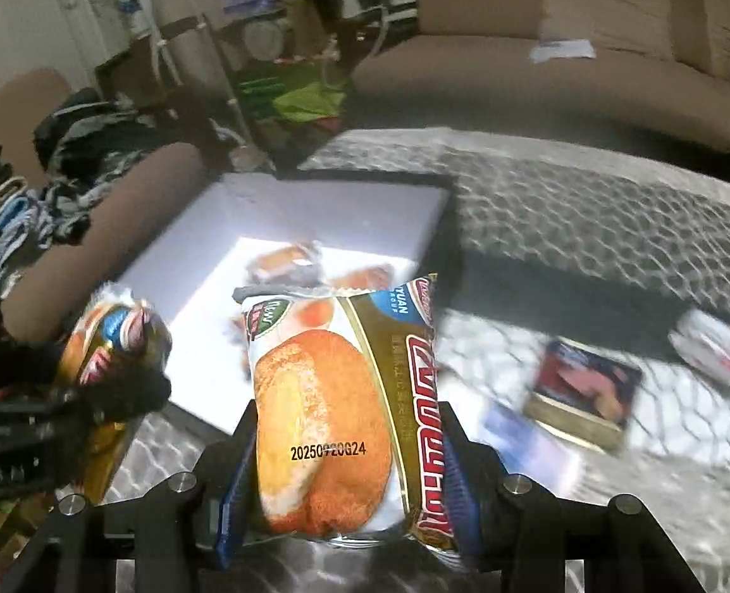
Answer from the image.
The depth of the spot at 472,187 is 52.7 cm.
Seen from the camera, the spot at 287,546 lies at a depth of 25.6 cm.
The camera sees the spot at 537,177 at a depth of 51.5 cm.
Taking the spot at 37,237 as the reference, the spot at 381,28 is farther away by 48.8 cm.
The 3D distance between the spot at 321,54 and the spot at 37,237 comes to 118.7 cm.
The range from the camera to the spot at 128,101 is 117.4 cm.
Taking depth into account, the spot at 537,177 and the spot at 381,28 are 106.0 cm apart.
